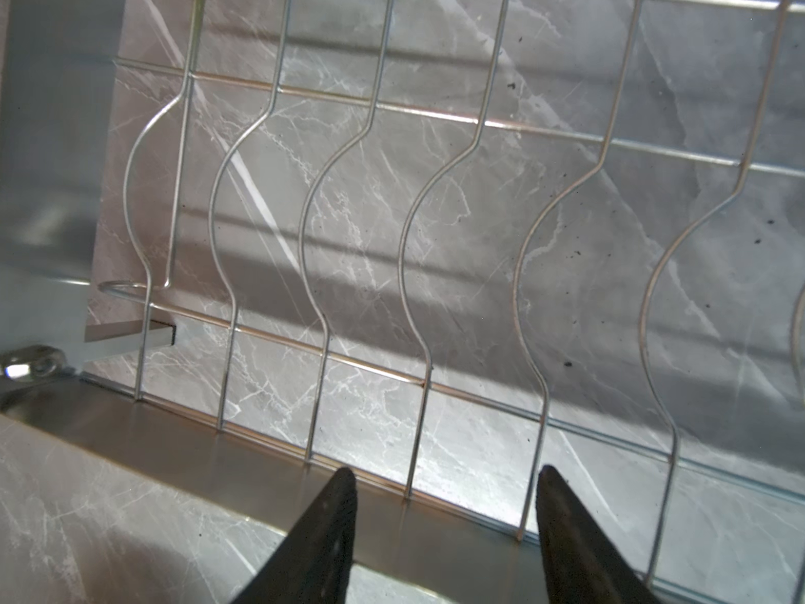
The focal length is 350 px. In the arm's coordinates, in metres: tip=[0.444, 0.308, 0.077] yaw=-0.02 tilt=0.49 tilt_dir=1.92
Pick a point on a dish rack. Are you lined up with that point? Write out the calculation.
Dish rack: pixel (55, 297)
Going straight down, the gripper lands at: (475, 407)
Error right in the image ≈ -0.155 m
Error up in the image ≈ 0.046 m
Image right, in the arm's axes = (cos(yaw), sin(yaw)) = (cos(-0.02), sin(-0.02)) = (1.000, -0.020)
Image up, in the arm's axes = (-sin(yaw), cos(yaw)) = (0.020, 1.000)
Move = error right × image right + error up × image up = -0.155 × (1.000, -0.020) + 0.046 × (0.020, 1.000) = (-0.154, 0.049) m
Target = tip + move = (0.444, 0.308) + (-0.154, 0.049) = (0.290, 0.357) m
Distance to move = √((-0.154)² + 0.049²) = 0.162 m
Lined up (within 0.02 m)? 0.162 ≥ 0.02, so no
